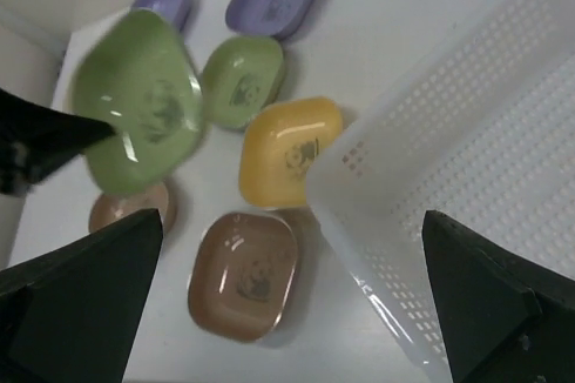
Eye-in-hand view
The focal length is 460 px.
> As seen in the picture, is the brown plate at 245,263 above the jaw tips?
No.
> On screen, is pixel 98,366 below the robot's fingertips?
Yes.
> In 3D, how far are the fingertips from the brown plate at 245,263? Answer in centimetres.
It's 44.0 centimetres.
